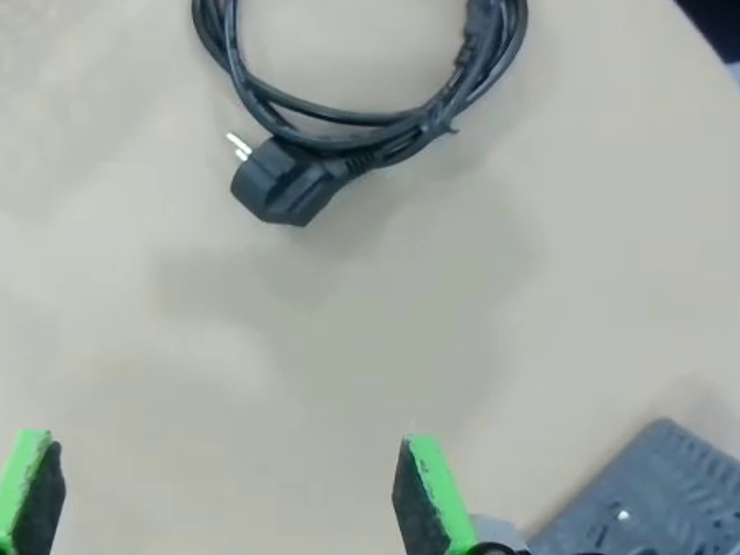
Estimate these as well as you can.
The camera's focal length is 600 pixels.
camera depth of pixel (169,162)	11.4 inches
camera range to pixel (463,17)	11.5 inches
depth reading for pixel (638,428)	13.0 inches
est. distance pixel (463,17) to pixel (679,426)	10.1 inches
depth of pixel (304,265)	11.9 inches
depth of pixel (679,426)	12.2 inches
